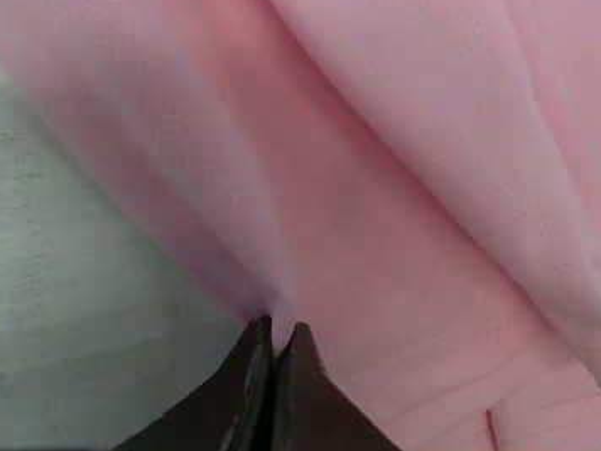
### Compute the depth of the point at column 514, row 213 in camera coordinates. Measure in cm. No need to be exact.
15 cm.

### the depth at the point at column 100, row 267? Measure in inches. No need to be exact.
I'd estimate 5 in.

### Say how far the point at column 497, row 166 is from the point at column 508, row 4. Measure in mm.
Best guess: 37 mm.

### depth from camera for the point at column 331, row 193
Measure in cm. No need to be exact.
15 cm from the camera.

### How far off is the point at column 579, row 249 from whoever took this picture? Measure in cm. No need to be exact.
It's about 16 cm away.

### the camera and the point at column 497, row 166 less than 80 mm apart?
no

